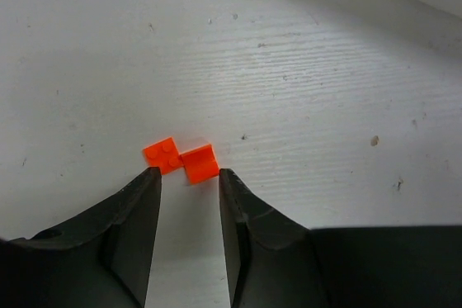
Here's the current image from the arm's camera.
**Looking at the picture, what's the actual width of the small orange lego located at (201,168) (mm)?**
Best guess: 15 mm.

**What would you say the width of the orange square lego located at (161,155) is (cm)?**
I'd estimate 1.6 cm.

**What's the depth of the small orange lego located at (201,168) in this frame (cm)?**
16.1 cm or so.

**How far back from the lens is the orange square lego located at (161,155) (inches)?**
The depth is 6.4 in.

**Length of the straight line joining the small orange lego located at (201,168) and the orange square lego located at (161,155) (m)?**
About 0.021 m.

